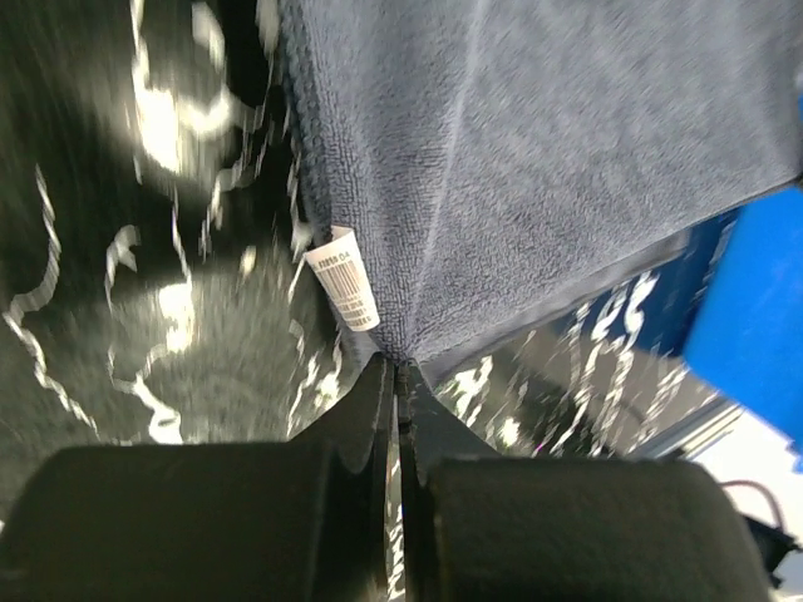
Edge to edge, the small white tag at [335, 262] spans 1.3 centimetres.
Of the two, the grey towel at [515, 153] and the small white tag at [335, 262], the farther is the grey towel.
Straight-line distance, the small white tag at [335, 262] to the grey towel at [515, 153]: 10.0 centimetres.
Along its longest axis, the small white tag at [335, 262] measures 2.7 centimetres.
